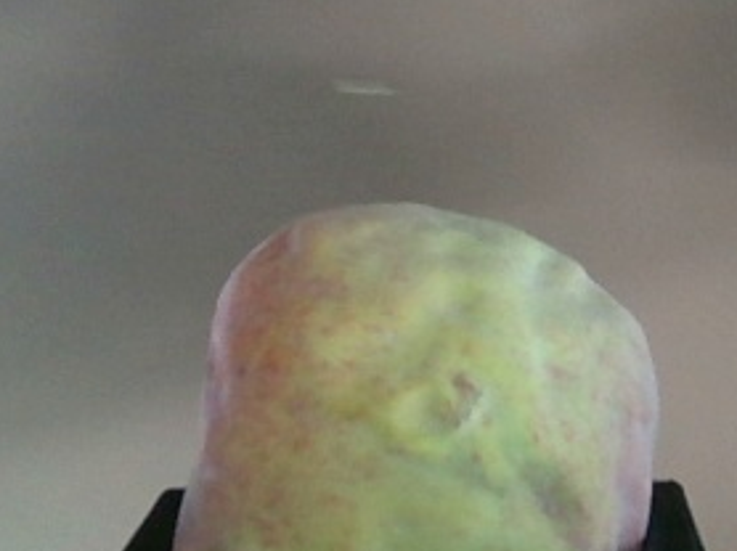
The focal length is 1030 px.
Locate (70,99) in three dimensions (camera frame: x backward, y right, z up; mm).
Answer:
(-272, -77, 46)

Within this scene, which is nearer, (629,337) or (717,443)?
(629,337)

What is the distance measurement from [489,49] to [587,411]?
0.127 metres

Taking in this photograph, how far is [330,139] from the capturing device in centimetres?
26.8

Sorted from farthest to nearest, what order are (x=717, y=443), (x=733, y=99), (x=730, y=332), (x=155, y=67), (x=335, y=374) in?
(x=717, y=443), (x=730, y=332), (x=155, y=67), (x=733, y=99), (x=335, y=374)

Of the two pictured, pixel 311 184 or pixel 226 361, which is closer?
pixel 226 361

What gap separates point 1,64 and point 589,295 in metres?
0.182

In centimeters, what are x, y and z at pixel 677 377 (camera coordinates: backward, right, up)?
(-31.1, 9.4, -3.1)

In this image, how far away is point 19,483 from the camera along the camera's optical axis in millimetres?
401

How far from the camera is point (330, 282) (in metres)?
0.140

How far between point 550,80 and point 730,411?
136 millimetres

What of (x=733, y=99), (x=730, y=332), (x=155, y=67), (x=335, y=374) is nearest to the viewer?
(x=335, y=374)

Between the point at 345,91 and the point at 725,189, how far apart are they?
0.101m

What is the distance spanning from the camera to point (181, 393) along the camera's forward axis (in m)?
0.351

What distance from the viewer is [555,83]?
245mm

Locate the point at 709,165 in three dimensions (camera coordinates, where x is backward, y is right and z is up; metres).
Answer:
(-0.254, 0.087, 0.028)

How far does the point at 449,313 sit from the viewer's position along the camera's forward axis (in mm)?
135

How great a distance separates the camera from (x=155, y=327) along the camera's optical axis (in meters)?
0.330

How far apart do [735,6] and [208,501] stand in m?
0.161

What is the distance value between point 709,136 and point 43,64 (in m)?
0.169

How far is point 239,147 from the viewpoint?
0.903 feet

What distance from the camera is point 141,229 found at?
30.1 cm
